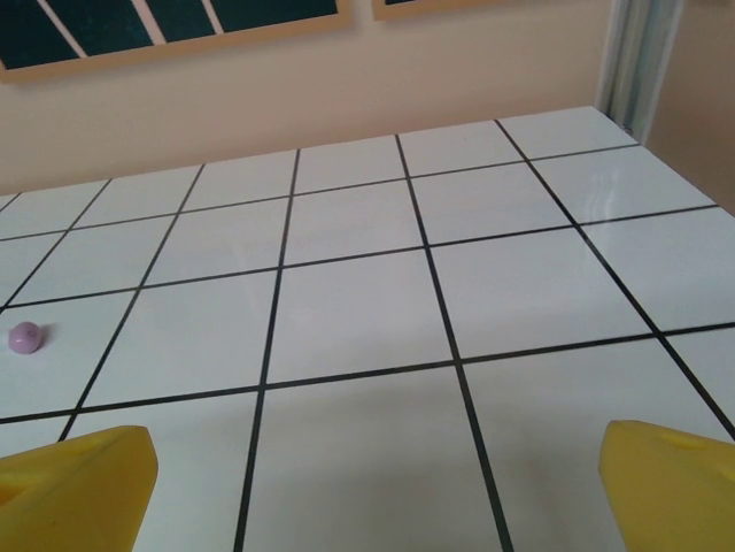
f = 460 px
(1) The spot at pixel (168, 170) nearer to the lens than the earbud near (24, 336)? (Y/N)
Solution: N.
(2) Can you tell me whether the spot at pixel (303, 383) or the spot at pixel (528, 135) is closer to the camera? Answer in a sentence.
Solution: The spot at pixel (303, 383) is nearer.
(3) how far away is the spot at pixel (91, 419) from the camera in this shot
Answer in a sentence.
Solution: That's 0.230 m.
